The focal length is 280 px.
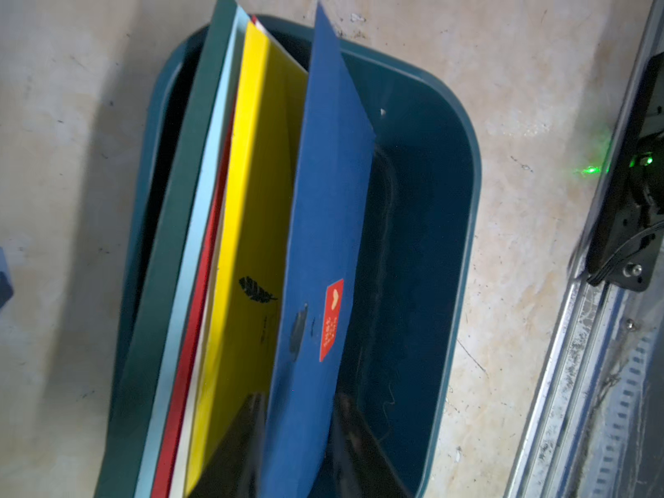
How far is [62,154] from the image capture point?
0.14 meters

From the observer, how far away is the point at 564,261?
28.2cm

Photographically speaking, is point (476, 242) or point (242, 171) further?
point (476, 242)

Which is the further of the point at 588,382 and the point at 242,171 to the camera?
the point at 588,382

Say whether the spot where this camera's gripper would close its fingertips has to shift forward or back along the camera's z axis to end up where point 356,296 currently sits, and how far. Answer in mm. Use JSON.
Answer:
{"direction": "forward", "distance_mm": 116}

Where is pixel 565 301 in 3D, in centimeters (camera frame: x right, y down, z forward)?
(21.6, 4.6, 28.6)

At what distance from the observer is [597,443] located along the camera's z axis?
31.0cm

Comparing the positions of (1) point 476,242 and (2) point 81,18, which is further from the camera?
(1) point 476,242

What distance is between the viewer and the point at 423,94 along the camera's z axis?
0.15 meters

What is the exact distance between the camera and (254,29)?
92 mm

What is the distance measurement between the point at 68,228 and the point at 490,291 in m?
0.31

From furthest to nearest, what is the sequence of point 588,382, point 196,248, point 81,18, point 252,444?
1. point 588,382
2. point 81,18
3. point 196,248
4. point 252,444

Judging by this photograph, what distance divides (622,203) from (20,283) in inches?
18.49

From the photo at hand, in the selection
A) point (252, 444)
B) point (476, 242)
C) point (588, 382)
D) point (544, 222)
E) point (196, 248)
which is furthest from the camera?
point (588, 382)

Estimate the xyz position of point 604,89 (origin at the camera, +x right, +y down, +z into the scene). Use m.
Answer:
(0.244, -0.136, 0.282)

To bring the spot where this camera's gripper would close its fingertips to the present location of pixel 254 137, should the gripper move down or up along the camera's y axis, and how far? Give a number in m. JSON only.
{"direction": "up", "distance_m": 0.089}

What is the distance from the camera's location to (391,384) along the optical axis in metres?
0.19

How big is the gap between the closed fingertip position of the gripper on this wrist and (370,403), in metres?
0.13

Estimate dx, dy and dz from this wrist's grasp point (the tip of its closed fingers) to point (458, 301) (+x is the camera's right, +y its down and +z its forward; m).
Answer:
(0.078, -0.024, 0.065)

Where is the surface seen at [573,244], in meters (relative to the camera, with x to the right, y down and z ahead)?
(0.220, -0.004, 0.284)

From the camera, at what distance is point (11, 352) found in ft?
0.47

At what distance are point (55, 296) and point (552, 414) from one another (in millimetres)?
419

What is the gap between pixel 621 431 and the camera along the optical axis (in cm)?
32.0

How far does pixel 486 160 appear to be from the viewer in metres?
0.24

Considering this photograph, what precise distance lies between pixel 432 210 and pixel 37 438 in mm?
275

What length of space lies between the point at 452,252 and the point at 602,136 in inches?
9.40

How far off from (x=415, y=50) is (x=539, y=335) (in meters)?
0.26
